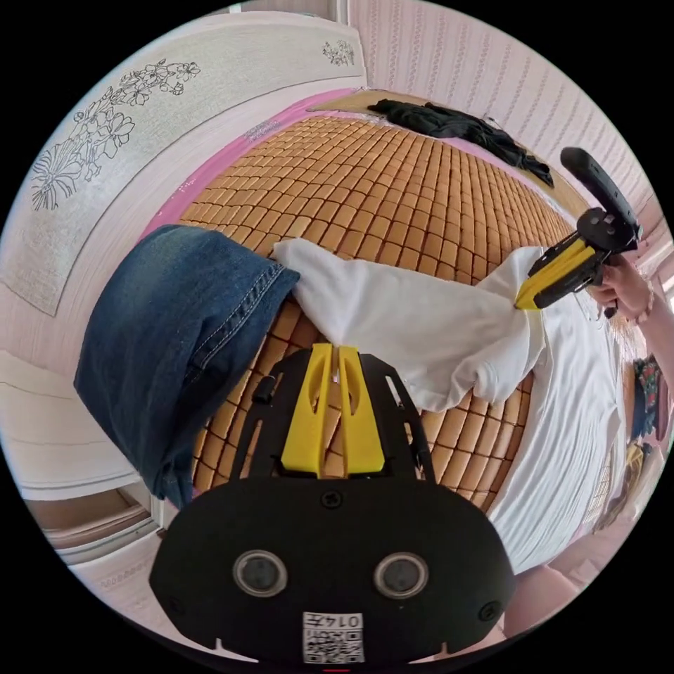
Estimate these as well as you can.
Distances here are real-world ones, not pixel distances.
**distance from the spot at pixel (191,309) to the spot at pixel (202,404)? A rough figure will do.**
About 3 inches.

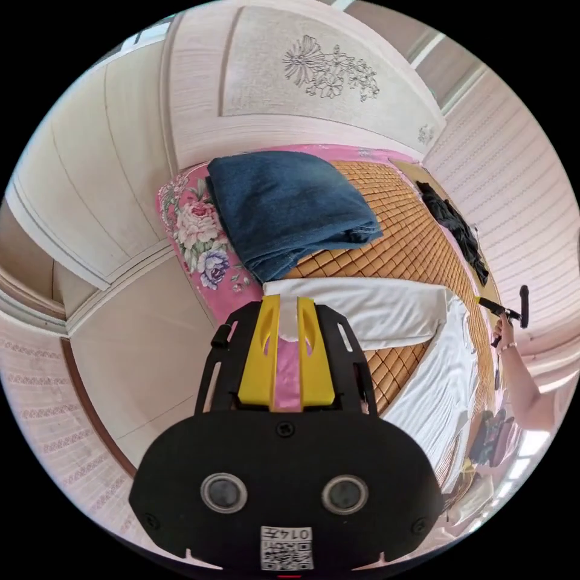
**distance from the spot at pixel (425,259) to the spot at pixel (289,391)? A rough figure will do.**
About 21 inches.

